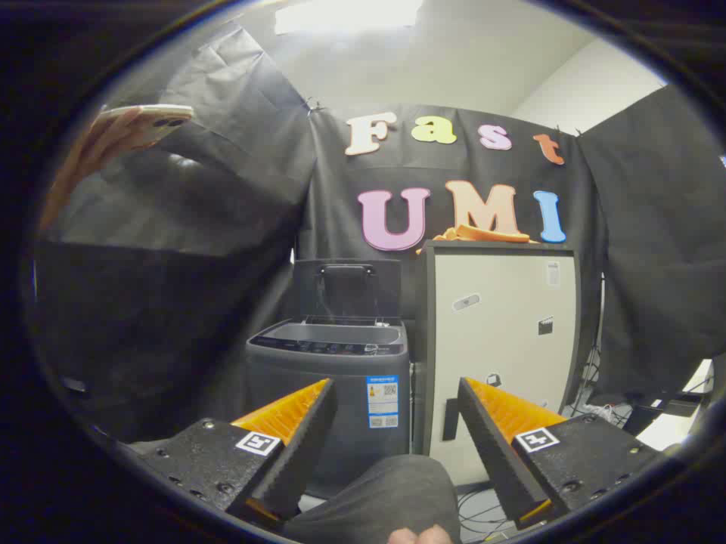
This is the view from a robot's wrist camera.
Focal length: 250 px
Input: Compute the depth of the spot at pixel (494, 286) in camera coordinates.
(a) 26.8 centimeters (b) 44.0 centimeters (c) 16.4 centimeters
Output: b
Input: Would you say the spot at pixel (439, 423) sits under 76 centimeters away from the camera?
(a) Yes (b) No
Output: a
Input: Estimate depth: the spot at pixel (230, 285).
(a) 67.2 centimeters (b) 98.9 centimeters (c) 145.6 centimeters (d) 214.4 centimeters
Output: a
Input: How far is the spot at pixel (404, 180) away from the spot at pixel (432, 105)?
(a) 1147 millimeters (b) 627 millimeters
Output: b
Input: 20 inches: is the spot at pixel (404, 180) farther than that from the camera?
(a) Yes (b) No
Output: a
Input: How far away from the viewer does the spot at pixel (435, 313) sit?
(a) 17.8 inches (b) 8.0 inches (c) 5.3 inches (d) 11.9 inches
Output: a
